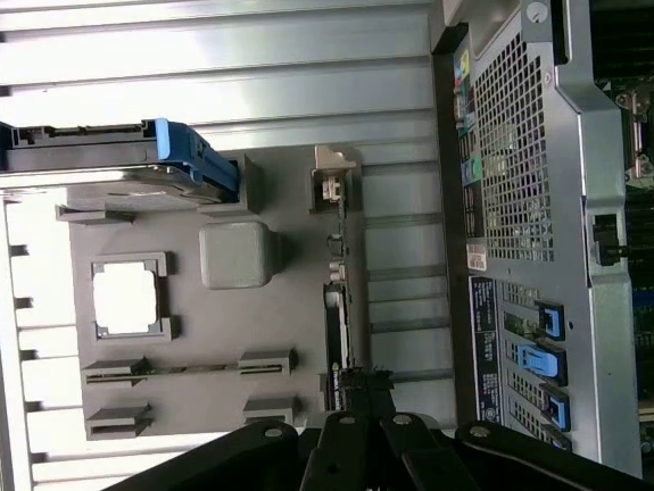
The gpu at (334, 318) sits 25.9 cm from the camera.
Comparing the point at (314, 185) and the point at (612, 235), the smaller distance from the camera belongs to the point at (612, 235).
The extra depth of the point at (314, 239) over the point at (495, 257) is 6.7 cm.
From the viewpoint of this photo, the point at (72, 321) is 34.3 cm away.
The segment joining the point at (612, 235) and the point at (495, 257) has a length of 9.8 cm.
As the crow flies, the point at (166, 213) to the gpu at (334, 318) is 15.9 cm.
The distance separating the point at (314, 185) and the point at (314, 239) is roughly 5.2 cm.
